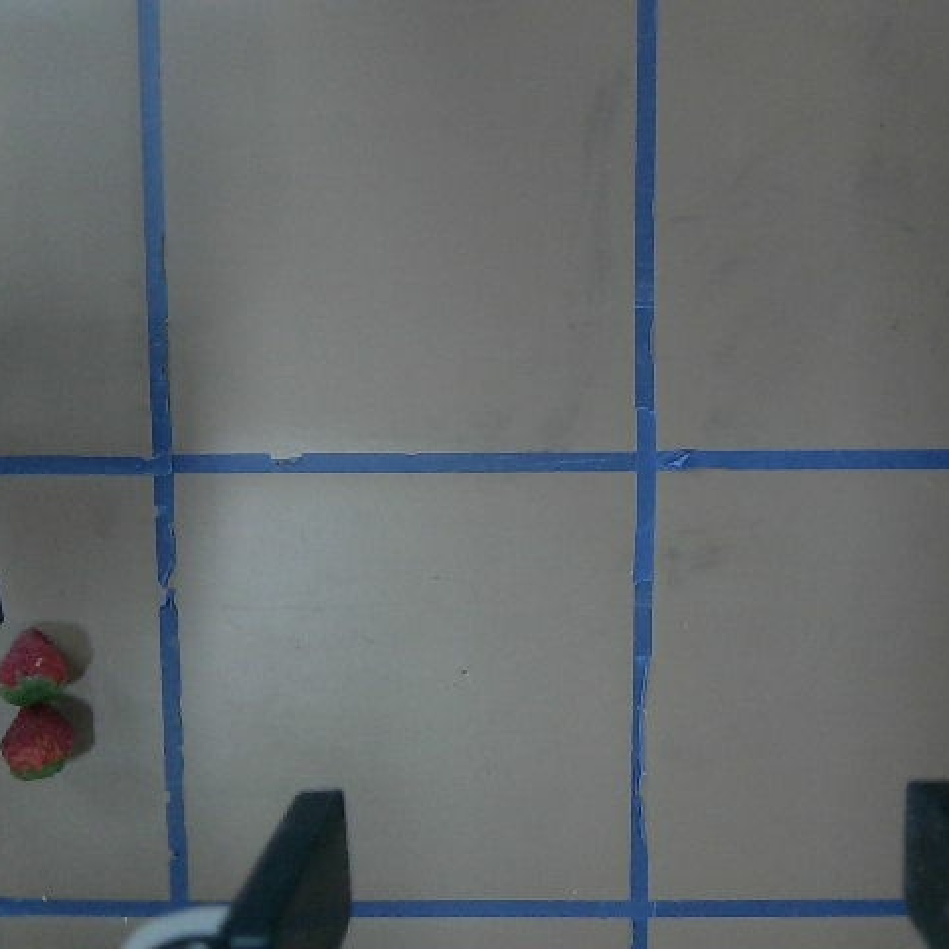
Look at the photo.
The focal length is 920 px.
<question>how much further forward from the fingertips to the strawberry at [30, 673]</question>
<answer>Estimated 0.279 m.</answer>
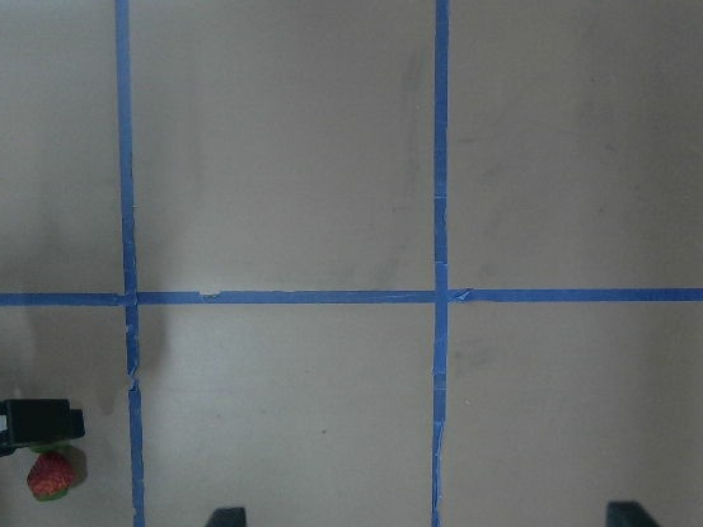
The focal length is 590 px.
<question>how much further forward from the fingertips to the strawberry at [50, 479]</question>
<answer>Estimated 0.277 m.</answer>
